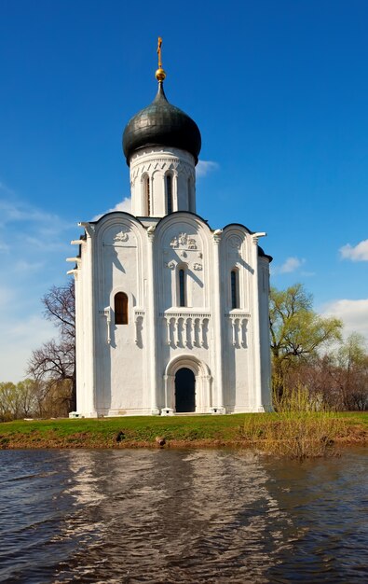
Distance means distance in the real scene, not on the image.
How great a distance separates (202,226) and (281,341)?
14200 millimetres

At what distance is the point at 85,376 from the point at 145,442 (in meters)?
8.25

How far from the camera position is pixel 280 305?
39438mm

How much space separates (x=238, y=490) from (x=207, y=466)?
288 centimetres

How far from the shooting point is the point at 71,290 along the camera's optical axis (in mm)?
35094

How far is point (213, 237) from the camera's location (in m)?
26.7

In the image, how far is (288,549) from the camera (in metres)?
7.23

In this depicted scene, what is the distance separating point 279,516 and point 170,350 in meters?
16.8

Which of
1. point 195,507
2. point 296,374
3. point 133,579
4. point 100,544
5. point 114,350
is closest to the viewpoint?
point 133,579

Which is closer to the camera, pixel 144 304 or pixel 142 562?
pixel 142 562

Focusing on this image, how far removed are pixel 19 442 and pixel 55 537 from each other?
12444 millimetres

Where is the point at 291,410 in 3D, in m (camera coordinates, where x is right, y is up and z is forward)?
(2.80, -3.10, 15.68)

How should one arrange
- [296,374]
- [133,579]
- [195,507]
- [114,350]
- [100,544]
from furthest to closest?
[296,374] → [114,350] → [195,507] → [100,544] → [133,579]

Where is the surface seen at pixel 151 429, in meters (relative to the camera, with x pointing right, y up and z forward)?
(-1.05, -4.44, 19.41)

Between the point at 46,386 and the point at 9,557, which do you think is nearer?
the point at 9,557

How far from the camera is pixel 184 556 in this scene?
700 cm

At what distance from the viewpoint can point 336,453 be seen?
15320 mm

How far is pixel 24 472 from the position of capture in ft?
45.4

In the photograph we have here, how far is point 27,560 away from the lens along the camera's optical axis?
705 cm

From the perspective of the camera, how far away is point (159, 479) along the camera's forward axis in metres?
12.2

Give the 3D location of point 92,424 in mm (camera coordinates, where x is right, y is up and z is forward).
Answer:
(-3126, -4545, 20562)

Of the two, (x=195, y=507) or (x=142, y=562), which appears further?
(x=195, y=507)

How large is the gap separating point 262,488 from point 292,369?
2781 cm
